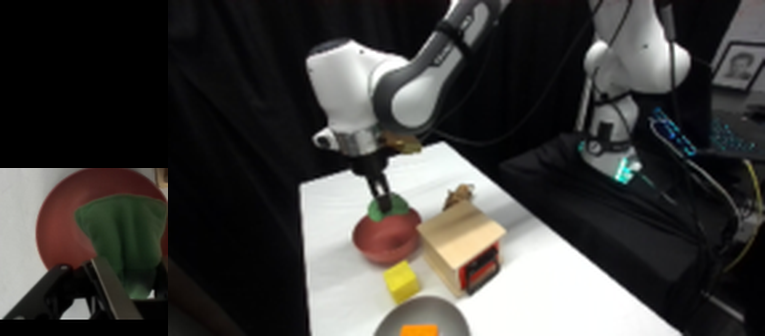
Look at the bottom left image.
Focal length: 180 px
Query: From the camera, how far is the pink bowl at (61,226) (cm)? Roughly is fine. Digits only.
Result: 27
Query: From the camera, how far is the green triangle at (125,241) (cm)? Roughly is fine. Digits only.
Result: 12
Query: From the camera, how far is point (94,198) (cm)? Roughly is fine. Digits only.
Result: 26
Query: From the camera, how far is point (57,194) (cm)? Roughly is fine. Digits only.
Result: 22
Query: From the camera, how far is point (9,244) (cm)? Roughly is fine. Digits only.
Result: 30
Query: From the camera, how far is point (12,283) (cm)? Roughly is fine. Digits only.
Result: 32
